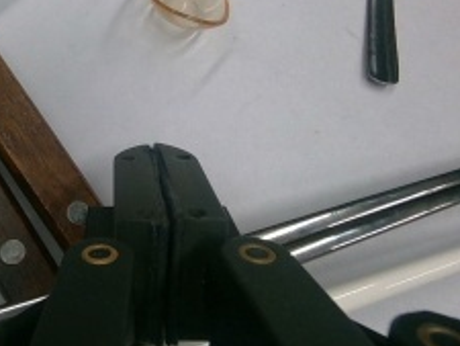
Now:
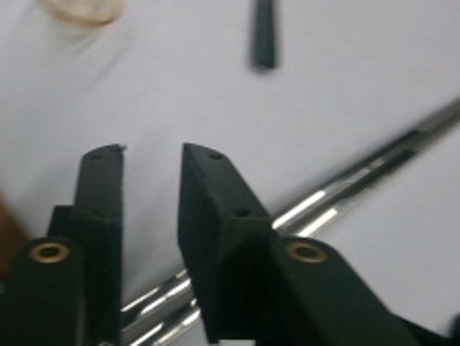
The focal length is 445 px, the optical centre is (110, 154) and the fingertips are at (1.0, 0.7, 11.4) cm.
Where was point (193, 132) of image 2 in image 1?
[304, 147]
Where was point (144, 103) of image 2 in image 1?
[251, 112]
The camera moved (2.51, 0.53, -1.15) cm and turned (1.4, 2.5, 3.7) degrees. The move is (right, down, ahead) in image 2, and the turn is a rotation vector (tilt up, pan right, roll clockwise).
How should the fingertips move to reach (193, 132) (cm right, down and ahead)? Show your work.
Same point in image 1: (304, 147)
Lens distortion: small
Corrected for the turn = (304, 147) rotated by (-1.4, -2.5, -3.7) degrees = (281, 146)
Shift in x = 281 - 193 = 88 px
Pixels from centre = 281 - 110 = 171 px
Depth = (focal length · move right - pixels from centre · move ahead) / shift = (445 · 2.51 - 171 · (-1.15)) / 88 = (1116.95 - (-196.65)) / 88 = 1313.6 / 88 = 14.9 cm
Right of the camera = (x - centre x) · depth / focal length = (193 - 110) · 14.9 / 445 = 2.8 cm
Down from the camera = (y - centre y) · depth / focal length = (132 - 154) · 14.9 / 445 = -0.7 cm
From the fingertips = (right, down, depth) - fingertips = (2.8, -0.7, 14.9) - (1.0, 0.7, 11.4) = (1.8, -1.4, 3.5) cm
Would closing now pinch that exact spot? no
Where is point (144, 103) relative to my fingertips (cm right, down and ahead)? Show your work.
Same point in image 1: (251, 112)
Lens distortion: small
Corrected for the turn = (251, 112) rotated by (-1.4, -2.5, -3.7) degrees = (227, 115)
Shift in x = 227 - 144 = 83 px
Pixels from centre = 227 - 110 = 117 px
Depth = (focal length · move right - pixels from centre · move ahead) / shift = (445 · 2.51 - 117 · (-1.15)) / 83 = (1116.95 - (-134.55)) / 83 = 1251.5 / 83 = 15.1 cm
Right of the camera = (x - centre x) · depth / focal length = (144 - 110) · 15.1 / 445 = 1.2 cm
Down from the camera = (y - centre y) · depth / focal length = (103 - 154) · 15.1 / 445 = -1.7 cm
From the fingertips = (right, down, depth) - fingertips = (1.2, -1.7, 15.1) - (1.0, 0.7, 11.4) = (0.2, -2.4, 3.7) cm
Would closing now pinch that exact spot? no
